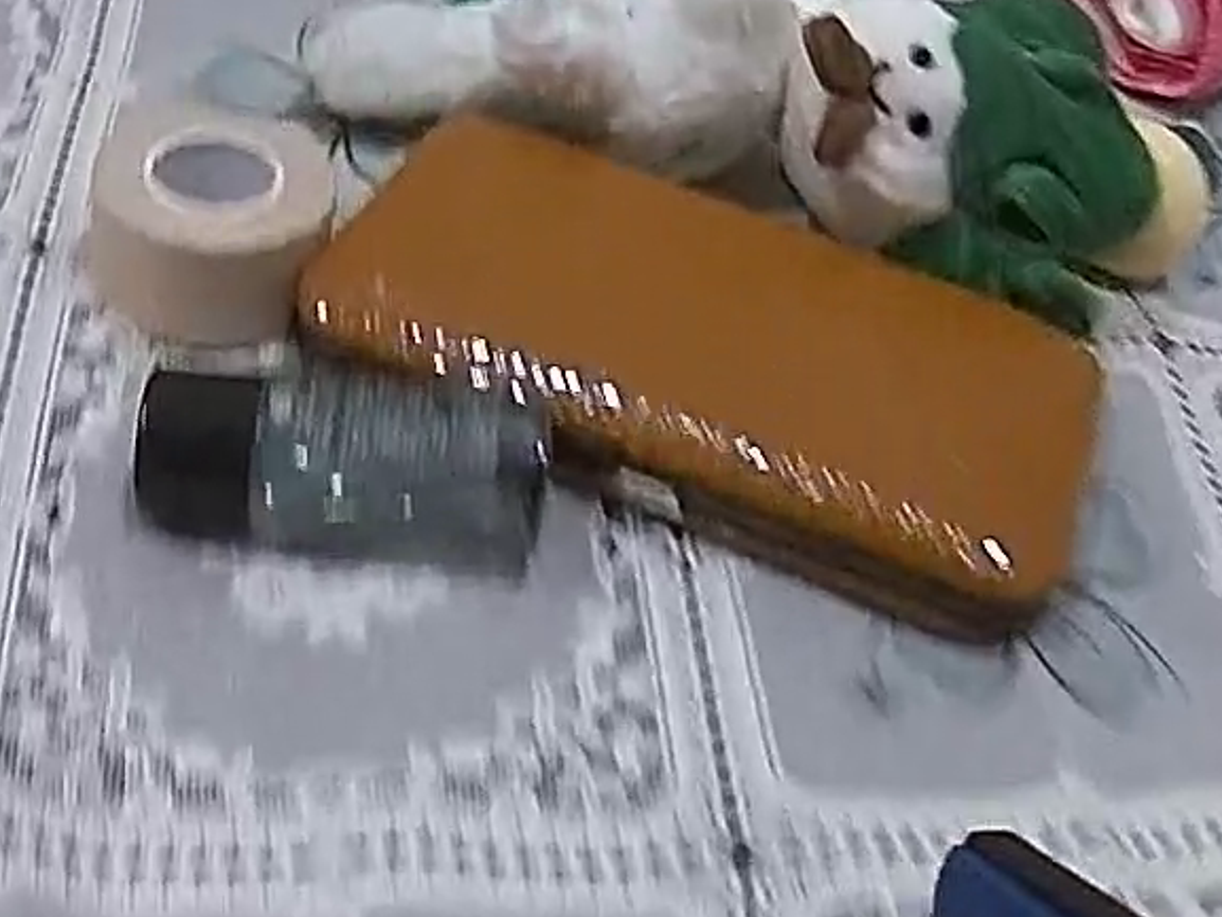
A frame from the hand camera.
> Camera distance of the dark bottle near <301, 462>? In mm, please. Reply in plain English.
From the lens, the dark bottle near <301, 462> is about 256 mm away.
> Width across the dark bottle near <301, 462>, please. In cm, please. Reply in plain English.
The span of the dark bottle near <301, 462> from edge to edge is 3.1 cm.
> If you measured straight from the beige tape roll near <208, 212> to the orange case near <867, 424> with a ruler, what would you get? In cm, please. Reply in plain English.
The beige tape roll near <208, 212> and the orange case near <867, 424> sit about 12.7 cm from each other.
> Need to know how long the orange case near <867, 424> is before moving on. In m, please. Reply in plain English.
The longest measurement of the orange case near <867, 424> is around 0.147 m.
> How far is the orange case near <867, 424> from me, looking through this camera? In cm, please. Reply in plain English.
The camera is separated from the orange case near <867, 424> by 27.9 cm.
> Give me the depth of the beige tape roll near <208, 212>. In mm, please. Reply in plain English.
Measured from the camera, the beige tape roll near <208, 212> is 290 mm away.
